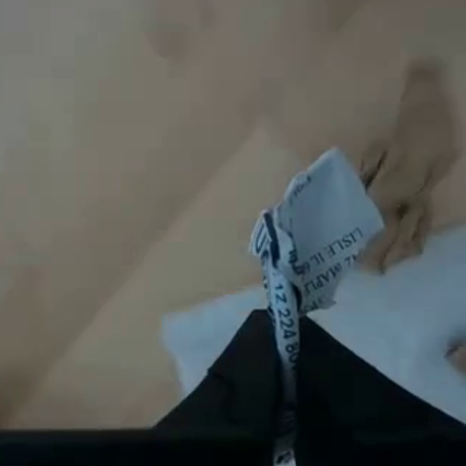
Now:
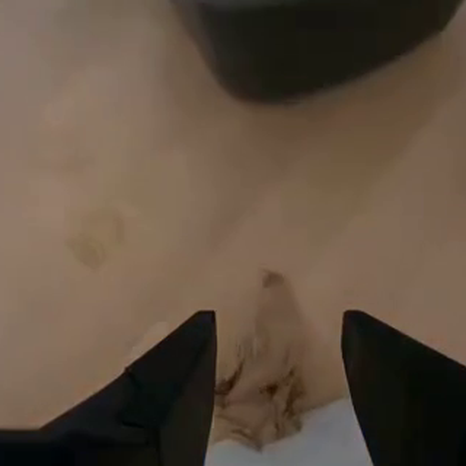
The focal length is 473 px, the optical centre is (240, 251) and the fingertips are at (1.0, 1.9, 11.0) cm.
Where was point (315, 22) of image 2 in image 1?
out of view
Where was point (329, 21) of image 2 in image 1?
out of view
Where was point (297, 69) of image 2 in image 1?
out of view
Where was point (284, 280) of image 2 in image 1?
[436, 77]
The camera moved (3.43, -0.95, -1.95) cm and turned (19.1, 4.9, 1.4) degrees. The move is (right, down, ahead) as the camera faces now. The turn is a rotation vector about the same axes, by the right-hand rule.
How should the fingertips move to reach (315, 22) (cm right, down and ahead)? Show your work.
Same point in image 1: out of view, so can't triangulate
Depth by eye ≈ 18.6 cm
Right of the camera = (x - centre x) · depth / focal length = (315 - 240) · 18.6 / 473 = 2.9 cm
Down from the camera = (y - centre y) · depth / focal length = (22 - 251) · 18.6 / 473 = -9.0 cm
From the fingertips = (right, down, depth) - fingertips = (2.9, -9.0, 18.6) - (1.0, 1.9, 11.0) = (1.9, -10.9, 7.6) cm
Is that point where the fingertips would close? no
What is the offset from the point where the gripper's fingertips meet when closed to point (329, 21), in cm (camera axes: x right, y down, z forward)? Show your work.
Same point in image 1: out of view, so can't triangulate
Depth by eye ≈ 18.6 cm
Right of the camera ≈ 3.6 cm
Down from the camera ≈ -9.2 cm
From the fingertips = (right, down, depth) - fingertips = (3.6, -9.2, 18.6) - (1.0, 1.9, 11.0) = (2.6, -11.1, 7.6) cm
Is that point where the fingertips would close? no
